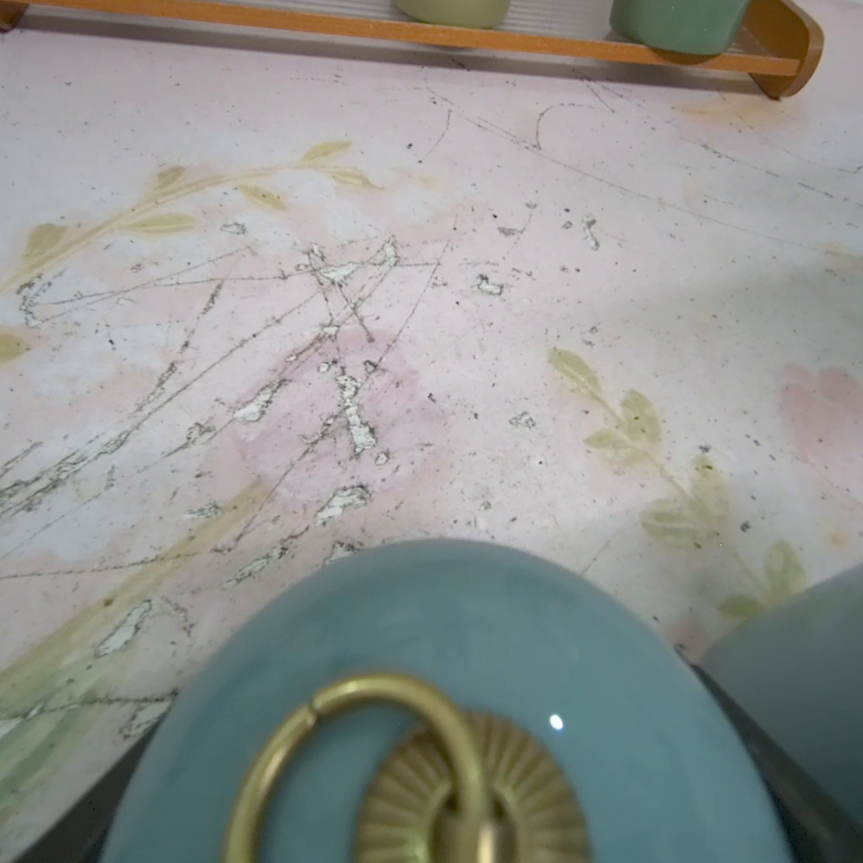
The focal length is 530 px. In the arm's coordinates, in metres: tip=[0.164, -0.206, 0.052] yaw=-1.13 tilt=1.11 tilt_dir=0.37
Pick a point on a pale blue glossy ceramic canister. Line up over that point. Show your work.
Pale blue glossy ceramic canister: at (694, 811)
Going straight down, the gripper lands at: (419, 734)
Error right in the picture: about 0.024 m
Error up in the picture: about -0.015 m
Picture right, in the arm's axes = (cos(yaw), sin(yaw)) = (cos(-1.13), sin(-1.13)) = (0.427, -0.904)
Picture up, in the arm's axes = (-sin(yaw), cos(yaw)) = (0.904, 0.427)
Move = error right * picture right + error up * picture up = 0.024 * (0.427, -0.904) + (-0.015) * (0.904, 0.427) = (-0.003, -0.028) m
New position = tip + move = (0.164, -0.206) + (-0.003, -0.028) = (0.161, -0.234) m
Length of the move = sqrt((-0.003)^2 + (-0.028)^2) = 0.028 m
Lined up already (within 0.02 m)? 0.028 >= 0.02, so no
